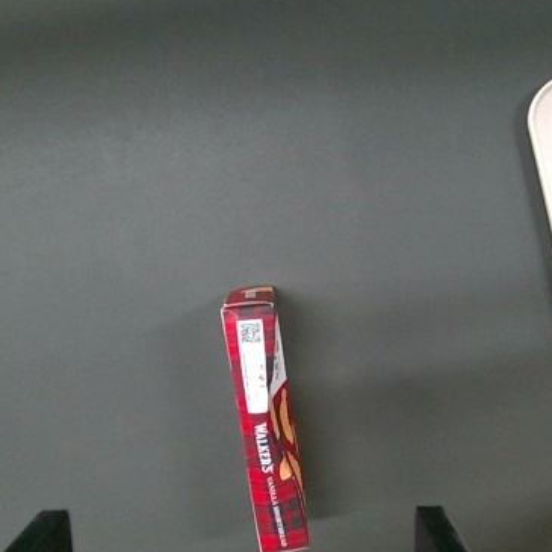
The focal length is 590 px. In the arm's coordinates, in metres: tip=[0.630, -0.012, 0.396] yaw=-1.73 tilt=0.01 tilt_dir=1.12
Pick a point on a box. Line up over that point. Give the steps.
Box: at (266, 421)
Where the gripper would land: (268, 330)
Error right in the image ≈ -0.003 m
Error up in the image ≈ -0.072 m
Image right, in the arm's axes = (cos(yaw), sin(yaw)) = (cos(-1.73), sin(-1.73)) = (-0.159, -0.987)
Image up, in the arm's axes = (-sin(yaw), cos(yaw)) = (0.987, -0.159)
Move = error right * image right + error up * image up = -0.003 * (-0.159, -0.987) + (-0.072) * (0.987, -0.159) = (-0.071, 0.014) m
New position = tip + move = (0.630, -0.012) + (-0.071, 0.014) = (0.559, 0.002) m
Length of the move = sqrt((-0.071)^2 + 0.014^2) = 0.072 m
Lined up before moving (within 0.02 m)? 0.072 >= 0.02, so no
